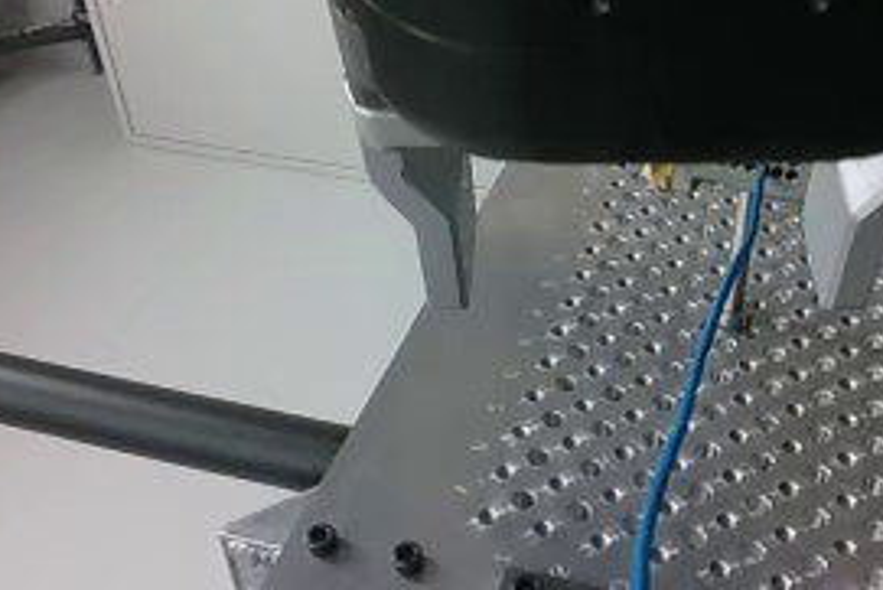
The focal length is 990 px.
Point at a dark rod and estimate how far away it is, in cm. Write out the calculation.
Location: (203, 435)
Opposite edges: (93, 444), (107, 380)
Size in pixels = sqrt((107 - 93)**2 + (444 - 380)**2) = 66 px
Actual size ~ 2.7 cm
Depth = focal length * actual size / size in pixels = 990 * 2.7 / 66 = 40.5 cm
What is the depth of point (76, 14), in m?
1.95
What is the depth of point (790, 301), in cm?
44.5
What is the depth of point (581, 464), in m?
0.37
